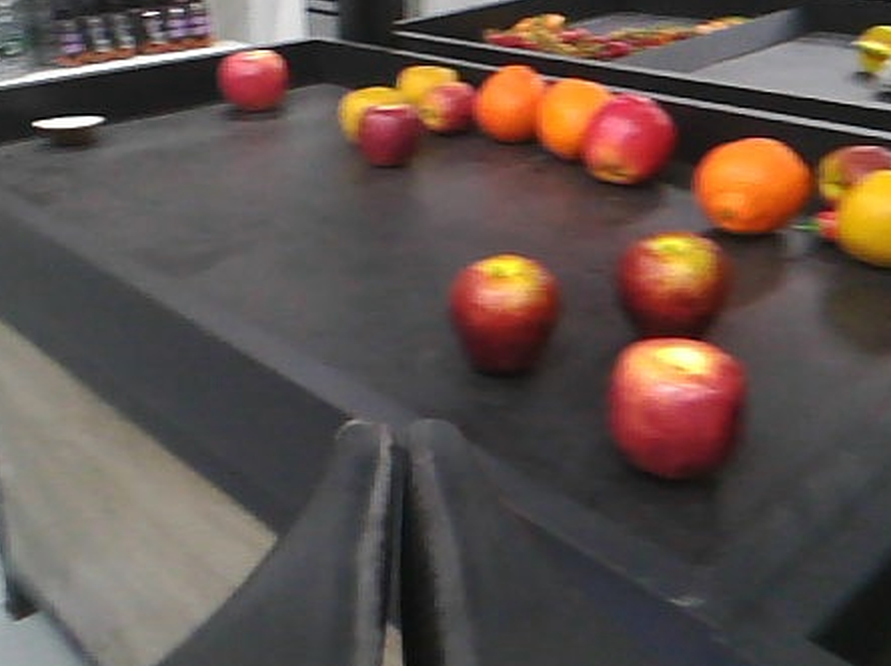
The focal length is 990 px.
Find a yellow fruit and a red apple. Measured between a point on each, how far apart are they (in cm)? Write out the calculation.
Yellow fruit: at (889, 211), depth ~ 82.9 cm
Red apple: at (631, 135), depth ~ 105.9 cm
Offset across the image ~ 18.3 cm
Depth offset = 105.9 - 82.9 = 23.0 cm
Total distance = sqrt(offset across the image**2 + depth offset**2) = sqrt(18.3**2 + 23.0**2) = 29.4 cm
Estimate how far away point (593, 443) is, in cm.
62.2
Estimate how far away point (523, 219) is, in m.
1.008
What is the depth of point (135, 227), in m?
1.012
